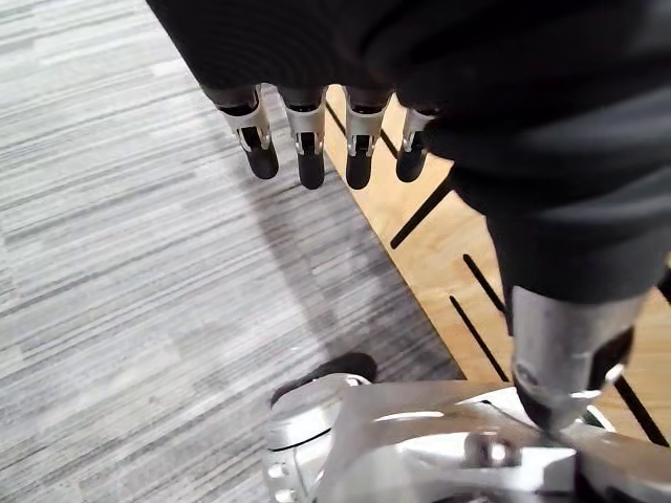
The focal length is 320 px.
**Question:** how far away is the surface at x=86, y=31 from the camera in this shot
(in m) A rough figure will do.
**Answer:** 0.70m from the camera.

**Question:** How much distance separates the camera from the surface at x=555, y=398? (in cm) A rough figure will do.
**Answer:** The surface at x=555, y=398 sits about 8cm away.

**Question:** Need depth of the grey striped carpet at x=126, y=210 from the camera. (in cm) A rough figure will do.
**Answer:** Somewhere near 60cm.

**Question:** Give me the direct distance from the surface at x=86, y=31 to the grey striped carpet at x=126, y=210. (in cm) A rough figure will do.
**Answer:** It comes to 46cm.

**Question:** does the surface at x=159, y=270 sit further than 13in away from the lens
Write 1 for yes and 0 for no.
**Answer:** 1

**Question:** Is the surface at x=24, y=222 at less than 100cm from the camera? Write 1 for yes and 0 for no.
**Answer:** 1

